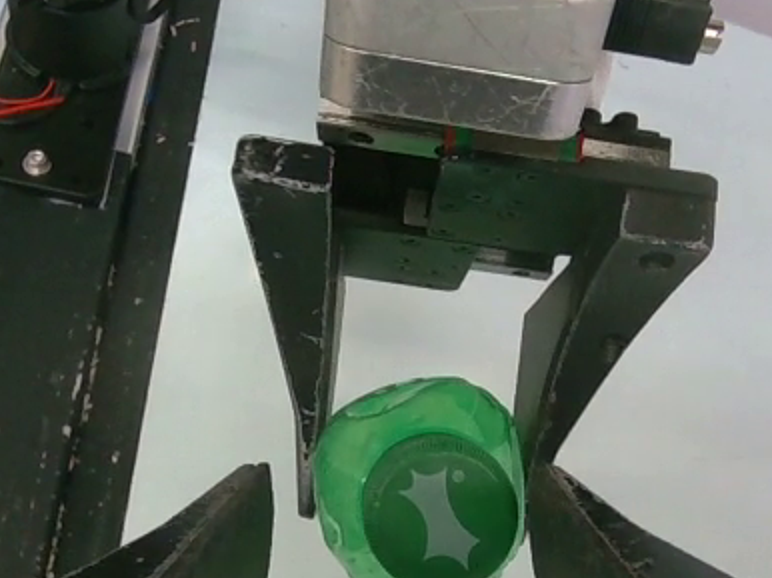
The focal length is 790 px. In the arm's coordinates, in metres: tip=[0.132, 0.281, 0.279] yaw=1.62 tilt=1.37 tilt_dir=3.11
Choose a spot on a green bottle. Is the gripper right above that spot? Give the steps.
Green bottle: at (417, 467)
Where the gripper would land: (398, 479)
Offset right in the picture ≈ 0.003 m
Offset up in the picture ≈ 0.002 m
Picture right, in the arm's axes = (cos(yaw), sin(yaw)) = (cos(1.62), sin(1.62)) = (-0.049, 0.999)
Picture up, in the arm's axes = (-sin(yaw), cos(yaw)) = (-0.999, -0.049)
Move = offset right · picture right + offset up · picture up = 0.003 · (-0.049, 0.999) + 0.002 · (-0.999, -0.049) = (-0.002, 0.003) m
Goal = tip + move = (0.132, 0.281) + (-0.002, 0.003) = (0.130, 0.284) m
Length of the move = √((-0.002)² + 0.003²) = 0.004 m
Lined up (within 0.02 m)? 0.004 < 0.02, so yes
